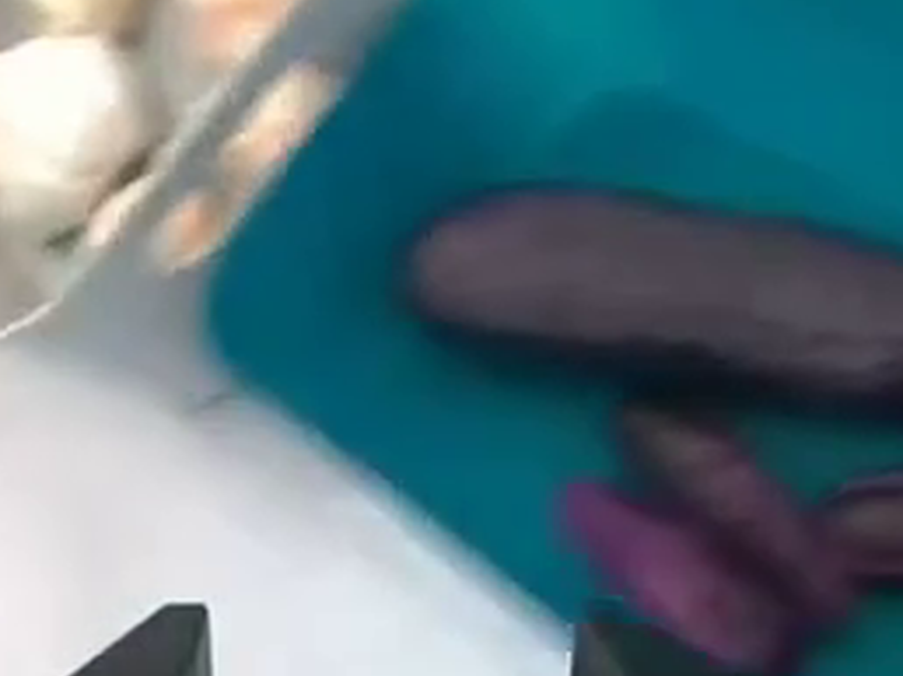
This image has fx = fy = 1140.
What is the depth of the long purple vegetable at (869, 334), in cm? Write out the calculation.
True size ≈ 3.1 cm
Opposite edges: (858, 410), (882, 251)
Size in the image = √((882 - 858)² + (410 - 251)²) = 161 px
Distance = focal length × true size / size in the image = 1140 × 3.1 / 161 = 22.0 cm
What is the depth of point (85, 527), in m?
0.314
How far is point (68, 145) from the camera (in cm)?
31.6
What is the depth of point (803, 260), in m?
0.218
